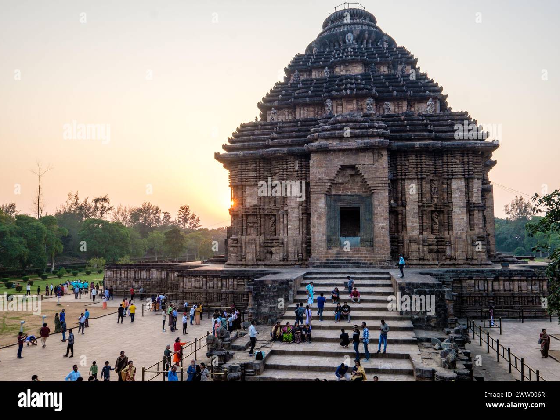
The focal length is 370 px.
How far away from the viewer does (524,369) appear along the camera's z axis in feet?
38.8

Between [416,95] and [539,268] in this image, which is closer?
[539,268]

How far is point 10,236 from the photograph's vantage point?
4329cm

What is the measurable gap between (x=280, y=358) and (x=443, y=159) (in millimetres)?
16454

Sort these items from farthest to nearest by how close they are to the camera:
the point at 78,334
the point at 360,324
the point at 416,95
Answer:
the point at 416,95 > the point at 78,334 > the point at 360,324

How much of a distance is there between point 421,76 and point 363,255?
1587cm

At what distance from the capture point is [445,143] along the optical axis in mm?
22131

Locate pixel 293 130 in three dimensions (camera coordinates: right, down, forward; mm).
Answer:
(907, -5304, 24918)

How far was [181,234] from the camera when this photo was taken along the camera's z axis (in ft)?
221

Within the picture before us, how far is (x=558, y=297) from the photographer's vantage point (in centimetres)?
984

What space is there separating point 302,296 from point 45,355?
10513 mm

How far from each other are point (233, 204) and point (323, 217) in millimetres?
6292

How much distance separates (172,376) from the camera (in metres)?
10.1

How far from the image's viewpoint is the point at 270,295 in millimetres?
15877

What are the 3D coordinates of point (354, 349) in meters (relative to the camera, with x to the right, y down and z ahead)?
(2.35, 4.39, 11.76)

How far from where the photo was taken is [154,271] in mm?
26553

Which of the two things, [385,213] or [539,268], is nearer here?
[539,268]

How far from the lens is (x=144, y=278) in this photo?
2706cm

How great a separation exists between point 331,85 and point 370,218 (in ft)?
37.4

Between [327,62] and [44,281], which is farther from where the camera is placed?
[44,281]

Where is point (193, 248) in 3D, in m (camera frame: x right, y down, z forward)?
(-17.87, 7.97, 77.89)

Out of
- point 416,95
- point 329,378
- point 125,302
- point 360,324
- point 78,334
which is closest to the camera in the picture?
point 329,378

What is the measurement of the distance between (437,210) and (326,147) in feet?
25.1
